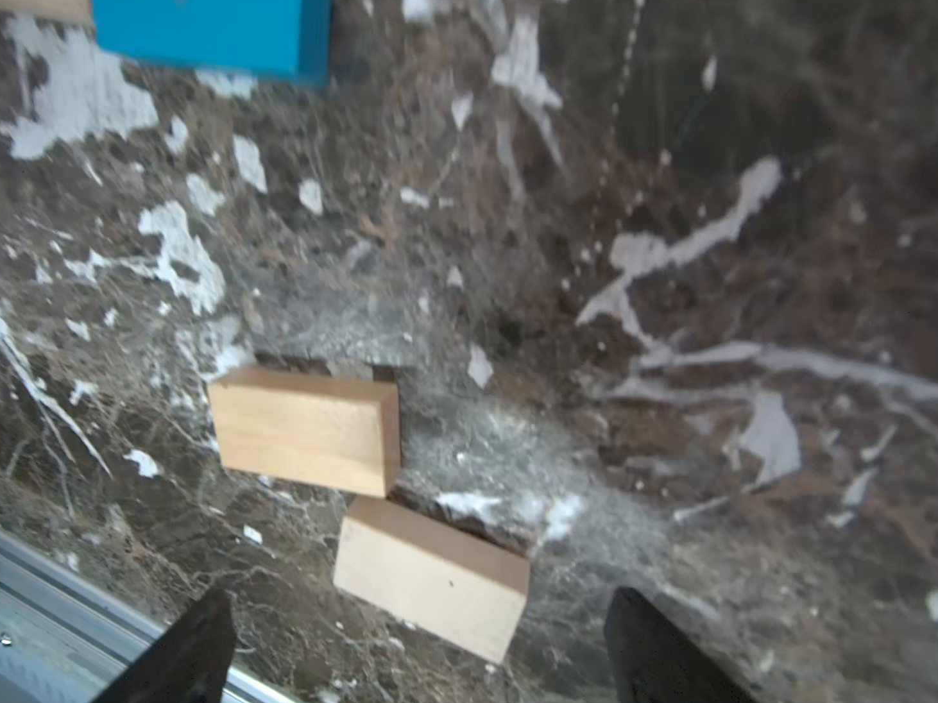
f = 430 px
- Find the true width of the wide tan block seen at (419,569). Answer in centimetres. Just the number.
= 3.2
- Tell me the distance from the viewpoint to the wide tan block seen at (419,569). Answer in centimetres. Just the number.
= 13.2
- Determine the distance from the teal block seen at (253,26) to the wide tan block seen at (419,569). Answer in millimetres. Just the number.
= 140
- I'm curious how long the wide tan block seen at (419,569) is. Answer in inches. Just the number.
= 2.3
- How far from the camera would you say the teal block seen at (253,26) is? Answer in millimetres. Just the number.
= 100
